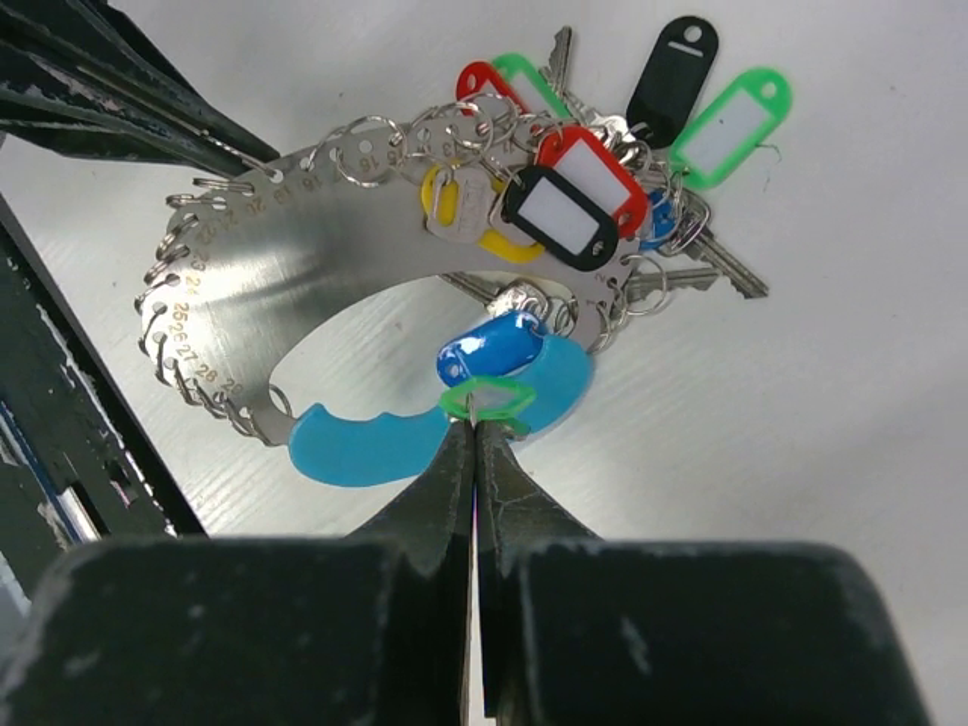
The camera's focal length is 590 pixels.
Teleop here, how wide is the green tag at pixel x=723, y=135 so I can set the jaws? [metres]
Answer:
0.022 m
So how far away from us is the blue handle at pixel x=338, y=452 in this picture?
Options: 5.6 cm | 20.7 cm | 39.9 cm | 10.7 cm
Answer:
20.7 cm
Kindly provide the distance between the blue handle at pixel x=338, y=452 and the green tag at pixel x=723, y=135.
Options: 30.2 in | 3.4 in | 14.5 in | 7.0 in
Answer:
7.0 in
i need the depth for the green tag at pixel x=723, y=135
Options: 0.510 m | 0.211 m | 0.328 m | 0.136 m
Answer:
0.211 m
